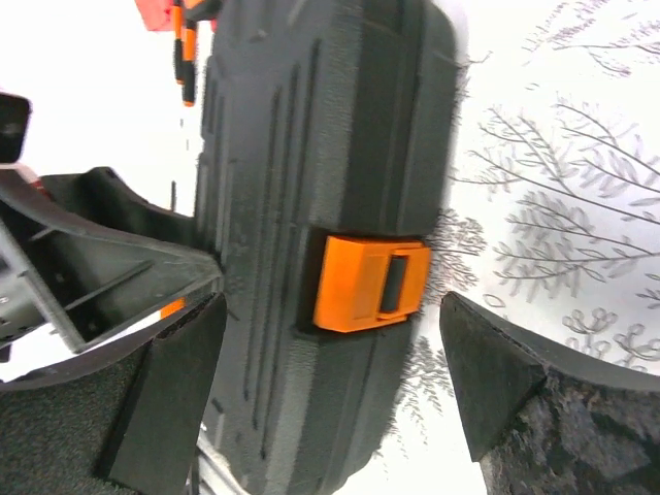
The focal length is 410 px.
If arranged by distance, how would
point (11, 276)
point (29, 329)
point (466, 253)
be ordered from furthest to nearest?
point (29, 329) > point (11, 276) > point (466, 253)

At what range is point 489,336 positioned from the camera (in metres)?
0.102

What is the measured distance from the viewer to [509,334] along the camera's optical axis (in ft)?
0.327

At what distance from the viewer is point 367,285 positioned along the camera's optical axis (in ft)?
0.517

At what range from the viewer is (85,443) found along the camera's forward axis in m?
0.067

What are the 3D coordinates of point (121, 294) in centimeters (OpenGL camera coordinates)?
(-11.5, -2.3, -21.6)

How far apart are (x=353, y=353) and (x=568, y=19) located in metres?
0.147

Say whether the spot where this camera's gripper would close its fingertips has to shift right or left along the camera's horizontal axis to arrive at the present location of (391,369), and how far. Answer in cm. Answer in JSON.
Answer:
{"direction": "right", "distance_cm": 2.8}

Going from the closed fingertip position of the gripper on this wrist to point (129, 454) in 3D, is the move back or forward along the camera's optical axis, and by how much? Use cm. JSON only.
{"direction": "back", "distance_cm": 6.9}

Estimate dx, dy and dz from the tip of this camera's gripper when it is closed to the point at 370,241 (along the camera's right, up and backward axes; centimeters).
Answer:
(1.5, 2.3, -0.6)

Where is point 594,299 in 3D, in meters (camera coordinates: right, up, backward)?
(0.088, -0.016, -0.135)

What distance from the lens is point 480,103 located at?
0.168 meters

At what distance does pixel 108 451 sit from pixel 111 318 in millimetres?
166

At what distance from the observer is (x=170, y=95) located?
0.500 m

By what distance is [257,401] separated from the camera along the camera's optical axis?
0.185 m

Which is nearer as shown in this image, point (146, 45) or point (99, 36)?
point (146, 45)

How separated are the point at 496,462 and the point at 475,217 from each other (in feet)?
0.329

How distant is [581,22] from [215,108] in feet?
0.561

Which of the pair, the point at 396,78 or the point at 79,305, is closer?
the point at 396,78

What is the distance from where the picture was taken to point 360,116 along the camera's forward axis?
14.6 centimetres

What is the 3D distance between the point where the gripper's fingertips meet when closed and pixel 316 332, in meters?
0.019

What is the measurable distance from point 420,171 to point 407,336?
0.077 meters

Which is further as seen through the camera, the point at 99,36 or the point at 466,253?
the point at 99,36

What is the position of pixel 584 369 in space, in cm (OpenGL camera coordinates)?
(4.8, -2.3, -7.7)

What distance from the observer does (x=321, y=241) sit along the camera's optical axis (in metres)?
0.155

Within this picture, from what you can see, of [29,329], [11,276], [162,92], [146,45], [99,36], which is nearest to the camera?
[11,276]

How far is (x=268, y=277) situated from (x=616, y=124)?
140 mm
